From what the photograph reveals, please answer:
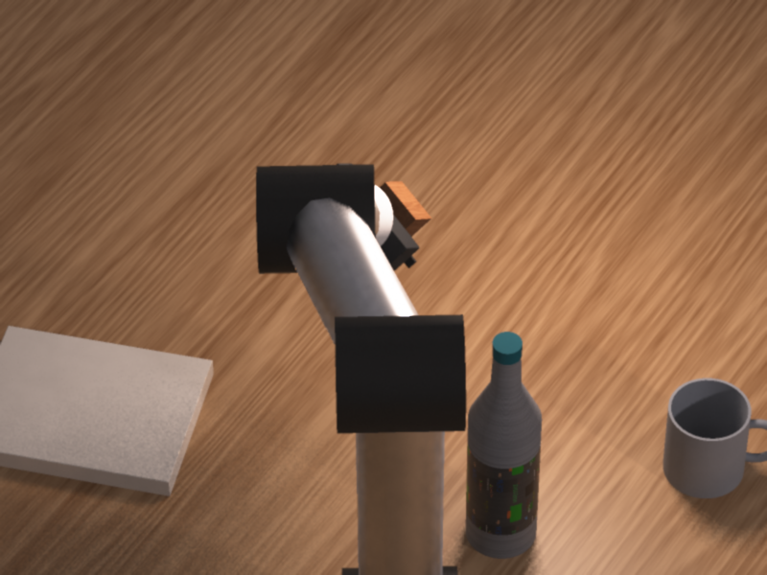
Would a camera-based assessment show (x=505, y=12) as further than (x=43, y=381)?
Yes

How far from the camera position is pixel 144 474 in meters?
3.29

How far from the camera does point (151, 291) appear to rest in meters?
3.51

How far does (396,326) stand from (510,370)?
388mm

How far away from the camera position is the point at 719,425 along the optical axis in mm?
3336

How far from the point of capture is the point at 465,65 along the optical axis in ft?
12.36

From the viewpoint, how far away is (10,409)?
336.0 cm

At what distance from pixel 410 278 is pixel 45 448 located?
0.48 metres

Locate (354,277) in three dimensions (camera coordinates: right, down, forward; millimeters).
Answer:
(-27, -9, 2798)

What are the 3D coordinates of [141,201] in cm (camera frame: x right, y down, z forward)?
(-28.6, -10.1, 361.1)

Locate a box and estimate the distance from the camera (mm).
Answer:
(97, 409), 3359 mm

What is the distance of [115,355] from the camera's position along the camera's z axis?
341.3cm

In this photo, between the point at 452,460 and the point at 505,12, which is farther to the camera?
the point at 505,12

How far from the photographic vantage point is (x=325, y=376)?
342.3 cm

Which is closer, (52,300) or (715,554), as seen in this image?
(715,554)

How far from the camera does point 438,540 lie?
9.494 feet

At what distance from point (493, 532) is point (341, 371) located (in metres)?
0.59

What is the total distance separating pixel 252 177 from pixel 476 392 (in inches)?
16.80
